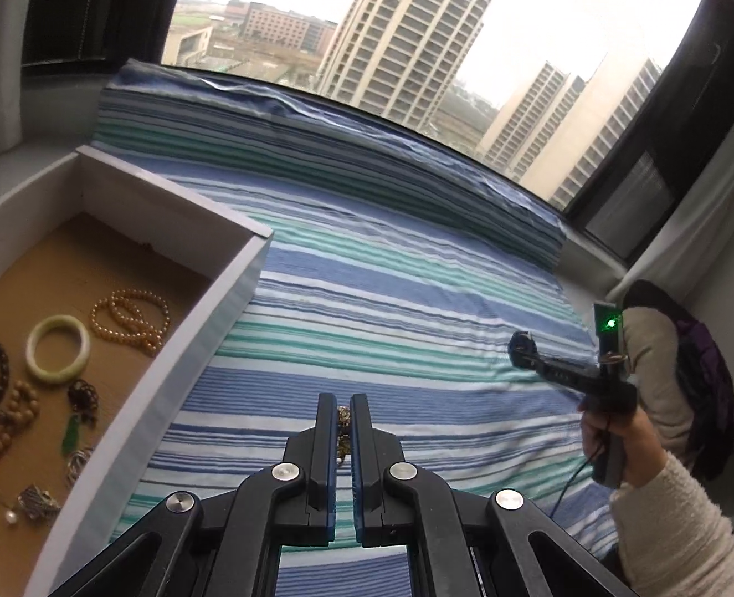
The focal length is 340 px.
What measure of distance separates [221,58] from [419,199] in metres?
0.541

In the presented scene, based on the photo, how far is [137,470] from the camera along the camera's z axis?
19.9 centimetres

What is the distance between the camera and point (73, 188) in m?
0.309

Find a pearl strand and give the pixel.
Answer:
[132,319]

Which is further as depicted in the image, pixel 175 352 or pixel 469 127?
pixel 469 127

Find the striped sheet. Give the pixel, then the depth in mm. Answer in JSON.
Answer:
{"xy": [398, 294], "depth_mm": 525}

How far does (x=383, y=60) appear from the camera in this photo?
0.637 metres

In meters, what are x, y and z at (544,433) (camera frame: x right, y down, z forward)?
(0.292, 0.212, 0.468)

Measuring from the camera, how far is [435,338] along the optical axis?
0.495 metres

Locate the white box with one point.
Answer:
(210,337)

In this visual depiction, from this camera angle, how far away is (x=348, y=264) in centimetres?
51.9

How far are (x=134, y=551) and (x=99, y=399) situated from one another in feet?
0.929

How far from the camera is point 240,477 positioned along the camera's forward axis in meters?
0.257

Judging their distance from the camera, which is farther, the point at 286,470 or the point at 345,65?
the point at 345,65

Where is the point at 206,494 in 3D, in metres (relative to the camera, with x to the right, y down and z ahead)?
(-0.135, 0.167, 0.233)

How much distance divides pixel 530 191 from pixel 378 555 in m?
1.009

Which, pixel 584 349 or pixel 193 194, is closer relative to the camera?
pixel 193 194

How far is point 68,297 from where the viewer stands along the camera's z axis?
0.272 metres

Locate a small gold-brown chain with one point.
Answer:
(343, 430)

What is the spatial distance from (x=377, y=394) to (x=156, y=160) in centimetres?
54.0

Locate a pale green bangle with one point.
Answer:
(58, 355)

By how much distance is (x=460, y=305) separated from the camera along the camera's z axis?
0.578 metres
